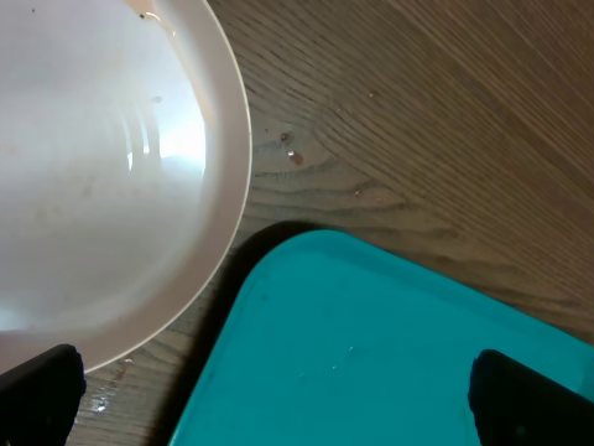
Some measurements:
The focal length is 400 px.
Query: What's the camera's distance to pixel [36, 243]?
Result: Approximately 6.6 in.
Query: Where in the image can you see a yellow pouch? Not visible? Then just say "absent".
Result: absent
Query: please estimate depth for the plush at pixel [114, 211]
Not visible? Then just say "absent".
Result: absent
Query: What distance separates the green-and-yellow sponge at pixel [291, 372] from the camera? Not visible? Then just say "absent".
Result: absent
Query: I'd like the distance from the camera to the plate at pixel [41, 161]. Not visible? Then just say "absent".
Result: Approximately 6.4 in.
